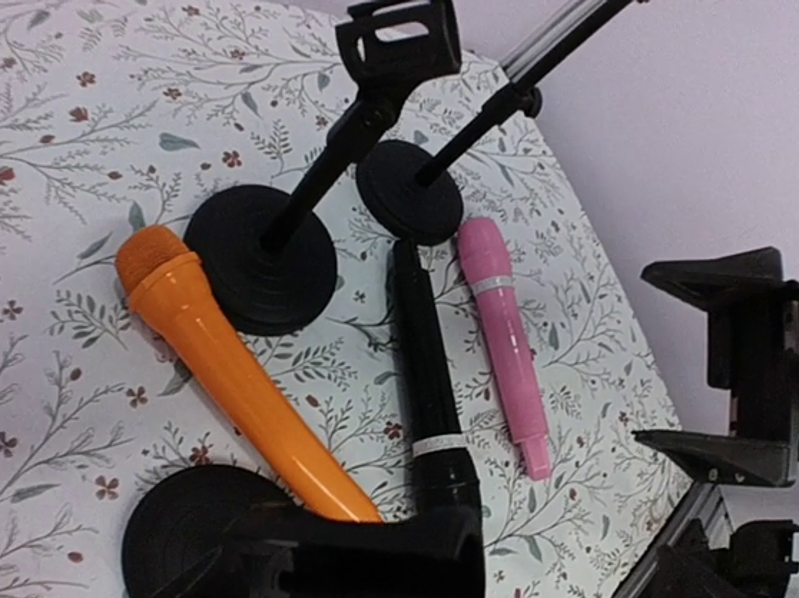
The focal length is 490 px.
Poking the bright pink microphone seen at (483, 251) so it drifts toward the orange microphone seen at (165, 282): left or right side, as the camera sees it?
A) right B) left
A
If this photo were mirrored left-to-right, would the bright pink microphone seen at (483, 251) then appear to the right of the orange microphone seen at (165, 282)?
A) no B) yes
A
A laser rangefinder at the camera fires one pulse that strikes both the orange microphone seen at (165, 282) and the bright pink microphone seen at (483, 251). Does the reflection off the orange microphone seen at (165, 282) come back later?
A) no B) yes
A
